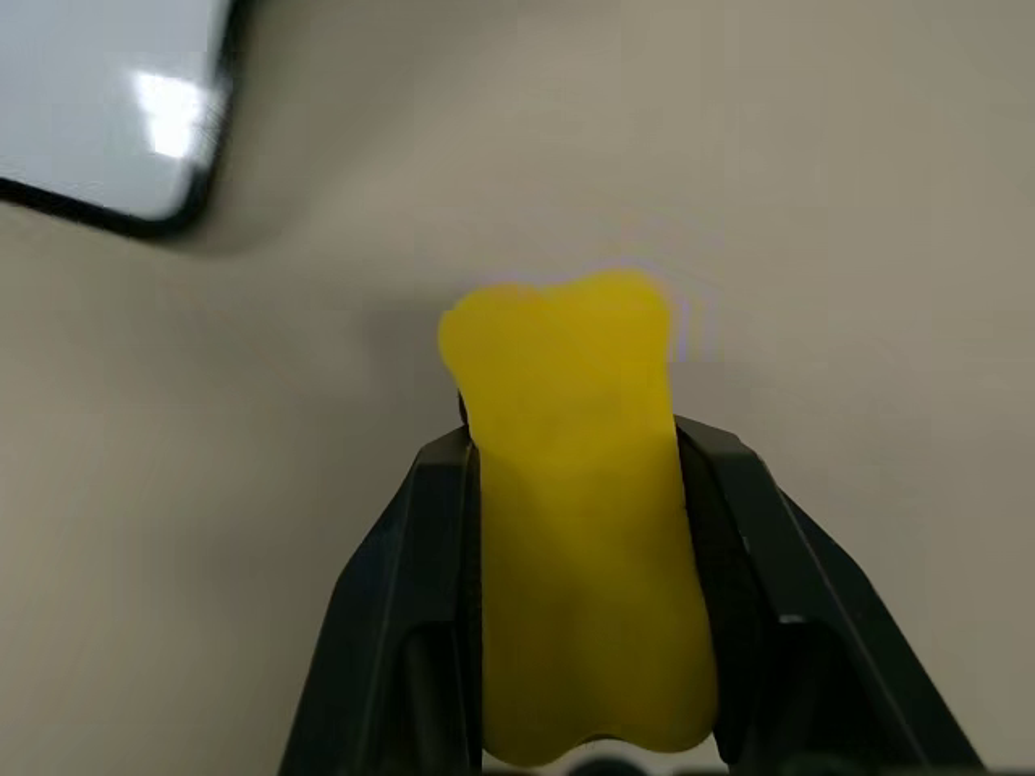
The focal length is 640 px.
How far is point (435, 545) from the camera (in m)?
0.066
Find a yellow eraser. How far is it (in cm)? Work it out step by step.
Position in the image: (579, 532)
Endpoints: (551, 287), (604, 736)
Span in pixels = √((604 − 551)² + (736 − 287)²) = 452 px
Actual span ≈ 5.8 cm
Depth = focal length × actual span / span in pixels = 640 × 5.8 / 452 = 8.2 cm
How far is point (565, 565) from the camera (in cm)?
7.9
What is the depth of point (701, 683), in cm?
7.2
